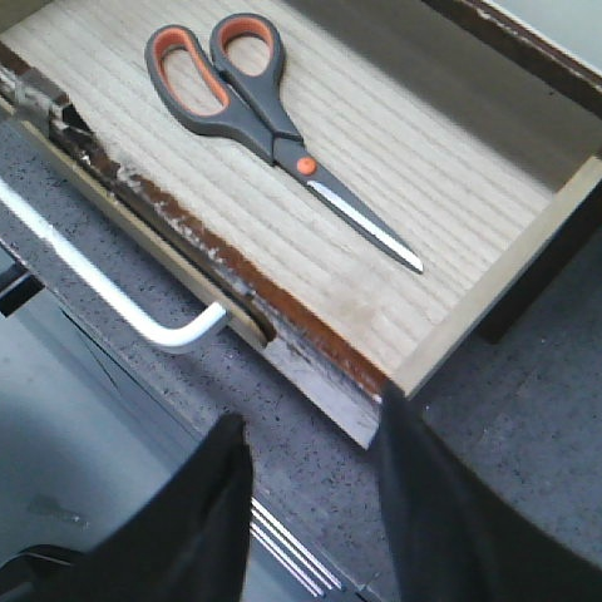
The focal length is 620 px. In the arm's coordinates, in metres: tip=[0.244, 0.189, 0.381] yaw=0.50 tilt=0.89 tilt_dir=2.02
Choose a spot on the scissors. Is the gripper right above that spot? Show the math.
Scissors: pixel (255, 108)
Spot straight below the gripper: (302, 556)
Gap right in the picture ~ -0.024 m
Gap up in the picture ~ 0.215 m
Picture right, in the arm's axes = (cos(yaw), sin(yaw)) = (cos(0.50), sin(0.50)) = (0.878, 0.479)
Picture up, in the arm's axes = (-sin(yaw), cos(yaw)) = (-0.479, 0.878)
Move = gap right * picture right + gap up * picture up = -0.024 * (0.878, 0.479) + 0.215 * (-0.479, 0.878) = (-0.124, 0.177) m
Goal = tip + move = (0.244, 0.189) + (-0.124, 0.177) = (0.120, 0.366) m
Distance to move = sqrt((-0.124)**2 + 0.177**2) = 0.216 m
Lined up (within 0.02 m)? 0.216 >= 0.02, so no
